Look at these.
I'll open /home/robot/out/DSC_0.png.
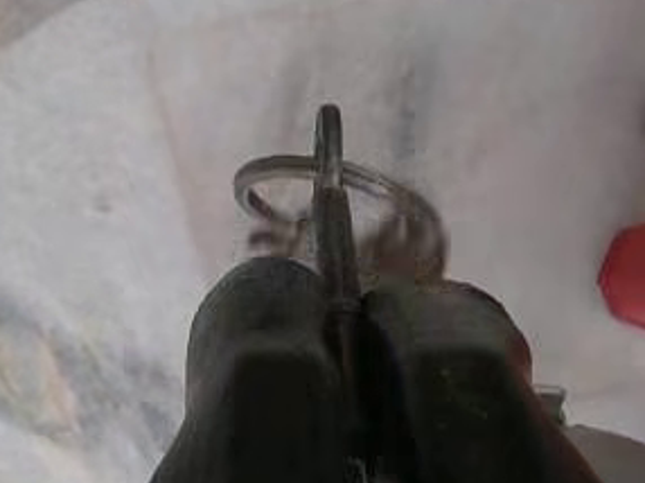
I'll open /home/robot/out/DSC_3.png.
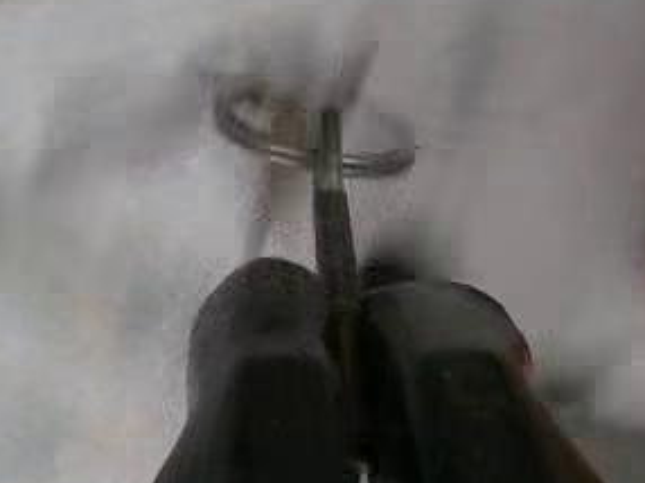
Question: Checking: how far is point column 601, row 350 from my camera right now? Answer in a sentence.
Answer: Point column 601, row 350 sits 25.4 inches from the camera.

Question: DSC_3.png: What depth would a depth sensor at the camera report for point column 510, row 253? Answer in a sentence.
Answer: The distance from the camera to point column 510, row 253 is 25.4 inches.

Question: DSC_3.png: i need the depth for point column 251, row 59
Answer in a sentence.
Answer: The camera's distance to point column 251, row 59 comes out to 25.4 inches.

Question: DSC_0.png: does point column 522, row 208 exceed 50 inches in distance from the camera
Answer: Nope.

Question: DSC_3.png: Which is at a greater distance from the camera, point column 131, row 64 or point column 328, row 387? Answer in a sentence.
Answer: For point column 131, row 64 versus point column 328, row 387, the deeper object is point column 131, row 64.

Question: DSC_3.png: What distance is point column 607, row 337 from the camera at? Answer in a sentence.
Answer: The z-distance from the camera to point column 607, row 337 is 25.4 inches.

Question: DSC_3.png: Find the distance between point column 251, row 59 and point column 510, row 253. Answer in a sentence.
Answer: Point column 251, row 59 and point column 510, row 253 sit about 8.9 inches from each other.

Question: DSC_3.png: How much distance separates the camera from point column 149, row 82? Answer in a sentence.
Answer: The camera sees point column 149, row 82 at a depth of 25.2 inches.

